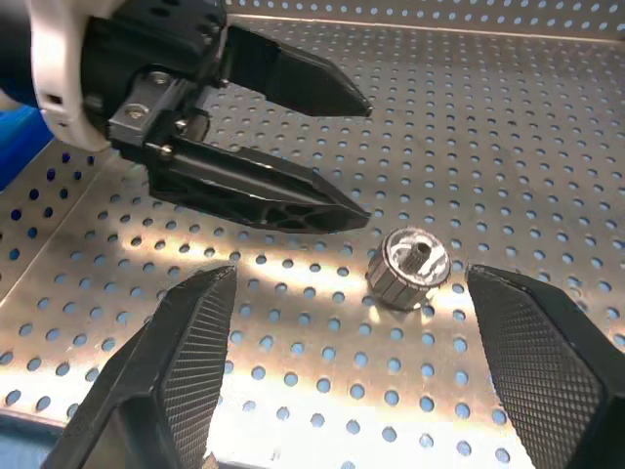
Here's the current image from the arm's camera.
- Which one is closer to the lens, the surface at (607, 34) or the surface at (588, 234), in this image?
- The surface at (588, 234)
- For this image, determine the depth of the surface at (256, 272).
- 0.217 m
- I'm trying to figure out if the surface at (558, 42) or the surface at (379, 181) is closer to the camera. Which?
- The surface at (379, 181)
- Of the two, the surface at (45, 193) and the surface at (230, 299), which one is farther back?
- The surface at (45, 193)
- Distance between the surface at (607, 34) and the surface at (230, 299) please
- 0.477 m
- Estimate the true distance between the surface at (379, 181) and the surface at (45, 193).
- 0.206 m
